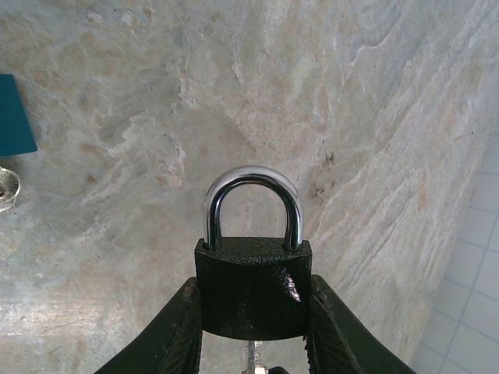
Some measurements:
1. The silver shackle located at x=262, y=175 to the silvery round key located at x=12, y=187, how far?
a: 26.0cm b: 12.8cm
b
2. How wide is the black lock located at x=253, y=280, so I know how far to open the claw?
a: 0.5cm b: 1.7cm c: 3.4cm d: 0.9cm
c
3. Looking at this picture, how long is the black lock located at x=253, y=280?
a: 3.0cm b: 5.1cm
b
